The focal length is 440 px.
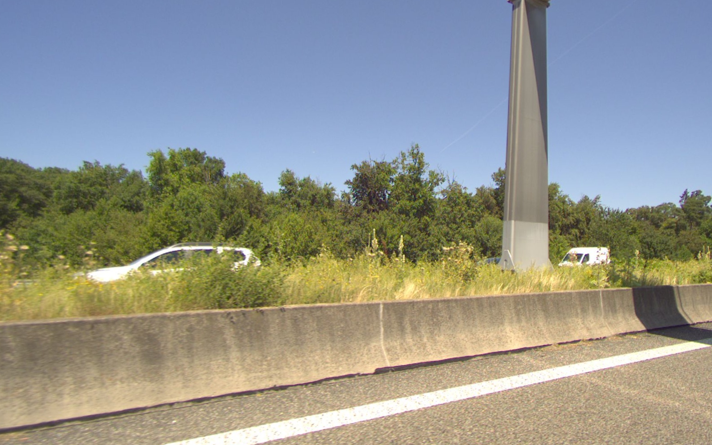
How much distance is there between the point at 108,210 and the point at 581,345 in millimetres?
55116

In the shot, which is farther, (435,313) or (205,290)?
(435,313)

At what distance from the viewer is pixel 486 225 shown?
54.6 meters

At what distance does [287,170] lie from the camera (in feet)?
203

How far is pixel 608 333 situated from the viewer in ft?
23.2

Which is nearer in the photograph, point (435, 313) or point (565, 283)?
point (435, 313)

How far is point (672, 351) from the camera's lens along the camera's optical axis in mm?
6102

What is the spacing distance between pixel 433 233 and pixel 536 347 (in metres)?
50.0

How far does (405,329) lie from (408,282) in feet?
4.09

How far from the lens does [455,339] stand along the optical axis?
5.67 metres

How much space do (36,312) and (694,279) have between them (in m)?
12.1

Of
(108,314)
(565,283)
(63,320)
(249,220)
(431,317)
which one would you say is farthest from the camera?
(249,220)

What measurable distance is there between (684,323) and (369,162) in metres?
55.5

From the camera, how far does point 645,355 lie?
232 inches

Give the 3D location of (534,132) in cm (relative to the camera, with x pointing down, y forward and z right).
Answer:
(-188, 956, 390)

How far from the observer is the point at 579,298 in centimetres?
718

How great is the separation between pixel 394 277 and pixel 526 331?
217cm

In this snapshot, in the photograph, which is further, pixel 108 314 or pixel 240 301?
pixel 240 301

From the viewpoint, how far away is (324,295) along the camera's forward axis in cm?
518

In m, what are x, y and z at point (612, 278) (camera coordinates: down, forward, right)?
(1.08, 8.54, 5.14)

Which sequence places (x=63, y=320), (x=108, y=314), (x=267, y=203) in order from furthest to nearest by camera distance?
(x=267, y=203), (x=108, y=314), (x=63, y=320)

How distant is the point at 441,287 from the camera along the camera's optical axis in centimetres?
625

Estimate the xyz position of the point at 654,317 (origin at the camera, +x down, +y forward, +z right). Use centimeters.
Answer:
(173, 804, 567)
